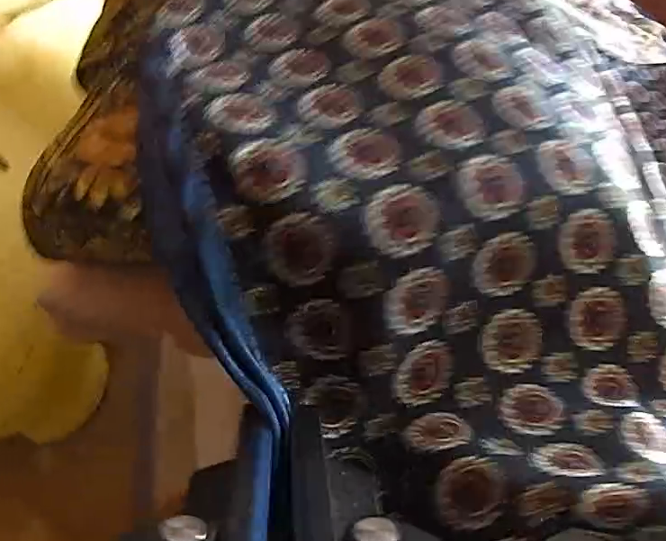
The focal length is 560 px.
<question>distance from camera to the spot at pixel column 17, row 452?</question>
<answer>About 12.3 inches.</answer>
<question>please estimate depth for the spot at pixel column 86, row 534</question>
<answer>The depth is 11.5 inches.</answer>
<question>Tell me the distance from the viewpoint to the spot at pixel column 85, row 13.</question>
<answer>Depth: 12.3 inches.</answer>
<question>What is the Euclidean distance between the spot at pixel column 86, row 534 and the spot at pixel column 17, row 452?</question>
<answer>Around 3.0 inches, point to point.</answer>
